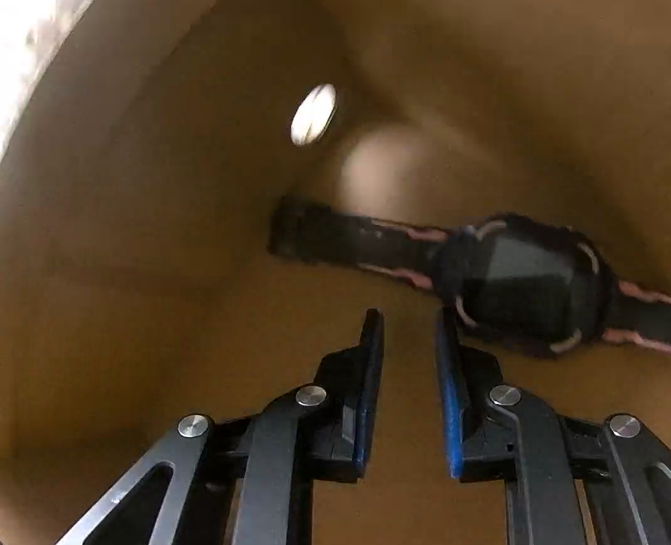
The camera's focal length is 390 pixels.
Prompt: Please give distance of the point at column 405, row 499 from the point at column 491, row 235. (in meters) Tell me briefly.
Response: Just about 0.096 meters.

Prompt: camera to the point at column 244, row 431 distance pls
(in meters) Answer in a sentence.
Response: It's about 0.078 meters away.

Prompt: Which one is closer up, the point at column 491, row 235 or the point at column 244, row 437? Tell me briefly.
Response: The point at column 244, row 437, I think.

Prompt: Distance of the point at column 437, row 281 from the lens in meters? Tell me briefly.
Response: Approximately 0.117 meters.

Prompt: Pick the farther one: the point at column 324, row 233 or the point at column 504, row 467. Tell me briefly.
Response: Farther: the point at column 324, row 233

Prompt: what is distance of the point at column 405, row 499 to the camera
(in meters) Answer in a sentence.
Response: The camera is 0.119 meters from the point at column 405, row 499.

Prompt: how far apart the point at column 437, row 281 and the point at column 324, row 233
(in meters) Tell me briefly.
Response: Around 0.041 meters, point to point.

